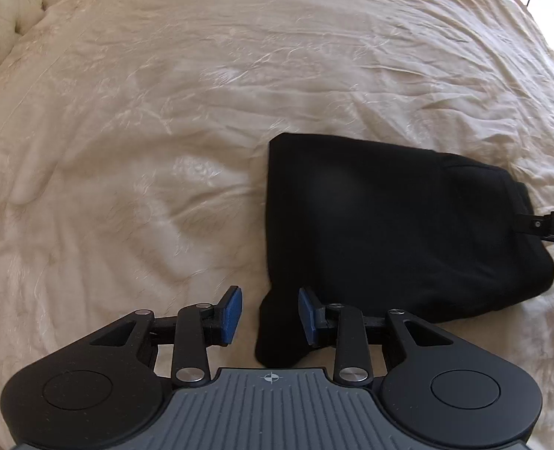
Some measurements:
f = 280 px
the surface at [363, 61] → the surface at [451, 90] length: 13.9 cm
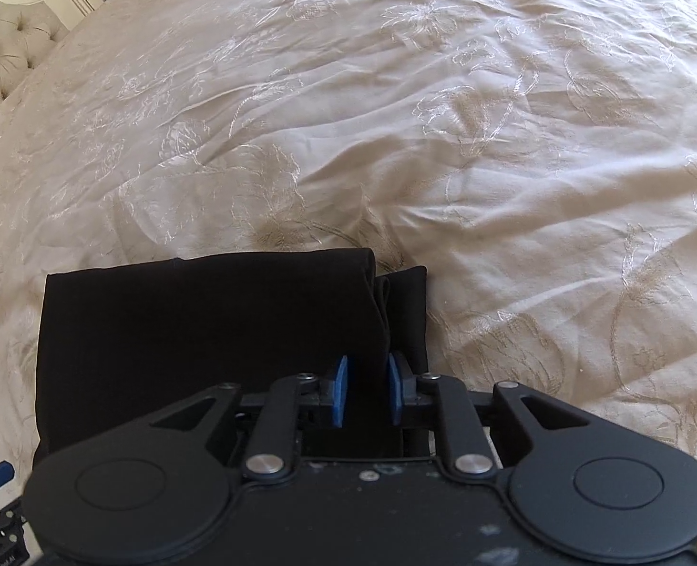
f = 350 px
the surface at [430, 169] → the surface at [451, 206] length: 2.5 cm
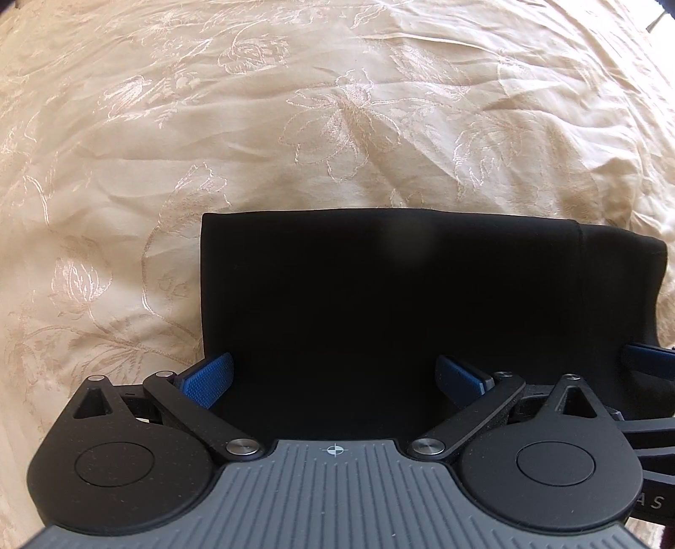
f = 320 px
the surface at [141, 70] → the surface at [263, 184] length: 18.6 cm
